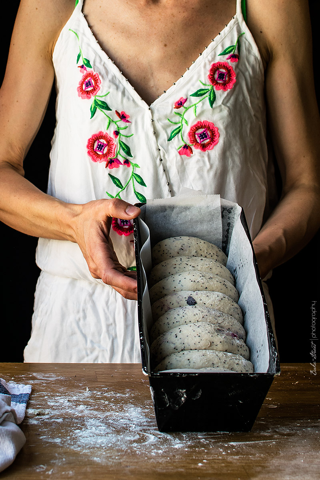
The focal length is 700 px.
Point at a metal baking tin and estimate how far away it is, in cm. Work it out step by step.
Pixel: (206, 388)
Opposite edges: (137, 204), (227, 430)
Span in pixels = √((227 - 137)² + (430 - 204)²) = 243 px
Real span ≈ 21.8 cm
Distance from the camera = focal length · real span / span in pixels = 700 · 21.8 / 243 = 62.8 cm
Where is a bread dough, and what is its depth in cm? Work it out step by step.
Pixel: (205, 360)
Opposite edges: (162, 360), (251, 363)
Span in pixels = √((251 - 162)² + (363 - 360)²) = 89 px
Real span ≈ 8.6 cm
Distance from the camera = focal length · real span / span in pixels = 700 · 8.6 / 89 = 67.6 cm
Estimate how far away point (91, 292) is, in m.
0.92
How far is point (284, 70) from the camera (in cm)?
96.9
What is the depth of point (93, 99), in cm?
90.8
